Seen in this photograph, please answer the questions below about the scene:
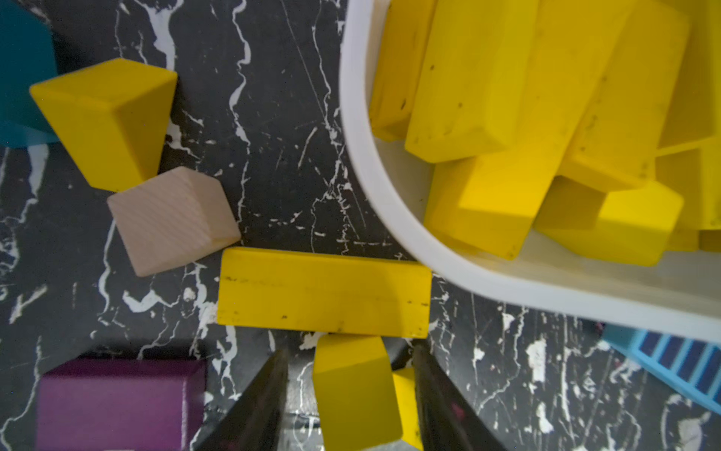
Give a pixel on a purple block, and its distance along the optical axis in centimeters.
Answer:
(117, 403), 9.9 centimeters

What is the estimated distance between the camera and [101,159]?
99mm

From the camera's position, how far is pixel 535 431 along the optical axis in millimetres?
132

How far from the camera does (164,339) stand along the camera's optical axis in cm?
11.5

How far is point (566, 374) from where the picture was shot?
5.24 inches

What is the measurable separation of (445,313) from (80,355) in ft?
0.558

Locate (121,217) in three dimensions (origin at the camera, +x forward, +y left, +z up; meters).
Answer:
(0.086, 0.084, 0.003)

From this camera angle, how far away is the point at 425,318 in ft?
0.364

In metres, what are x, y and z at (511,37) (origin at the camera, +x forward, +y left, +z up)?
(0.070, -0.041, 0.049)

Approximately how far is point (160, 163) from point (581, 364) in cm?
22.6

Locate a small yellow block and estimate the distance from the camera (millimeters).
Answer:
[355,392], 86 millimeters

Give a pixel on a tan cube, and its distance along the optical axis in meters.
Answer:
(170, 219), 0.087 meters

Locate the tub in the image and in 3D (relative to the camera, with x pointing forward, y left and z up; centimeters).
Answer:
[355,118], at (5.6, 0.1, 2.3)

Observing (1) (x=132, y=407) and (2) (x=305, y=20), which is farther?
(2) (x=305, y=20)

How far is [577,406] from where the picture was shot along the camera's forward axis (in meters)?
0.134

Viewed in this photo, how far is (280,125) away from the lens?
0.391ft

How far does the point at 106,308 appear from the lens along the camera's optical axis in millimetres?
112

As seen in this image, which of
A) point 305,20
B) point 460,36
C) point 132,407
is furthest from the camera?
point 305,20

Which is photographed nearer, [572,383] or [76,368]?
[76,368]

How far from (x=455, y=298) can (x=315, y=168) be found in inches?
3.58

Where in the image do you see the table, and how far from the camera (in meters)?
[273, 157], 0.119 meters

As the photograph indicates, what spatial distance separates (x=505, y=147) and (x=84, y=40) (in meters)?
0.183
